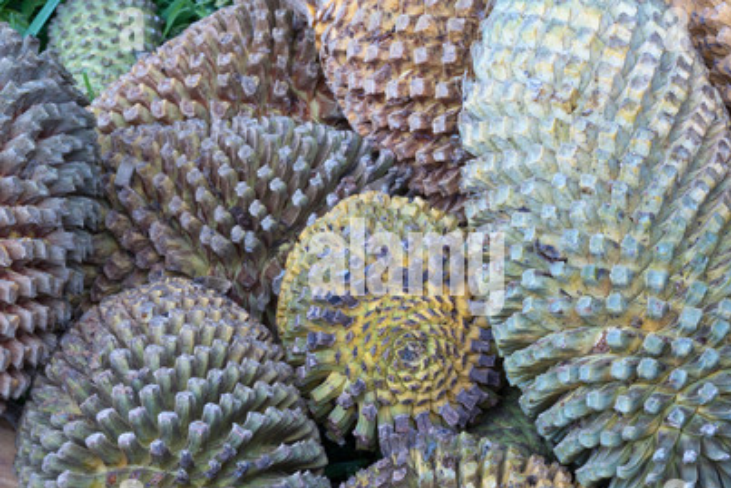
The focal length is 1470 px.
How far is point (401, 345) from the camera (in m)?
0.63
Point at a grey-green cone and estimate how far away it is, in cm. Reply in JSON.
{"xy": [169, 429], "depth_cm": 58.6}
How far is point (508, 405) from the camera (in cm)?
66.0
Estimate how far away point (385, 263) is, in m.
0.64
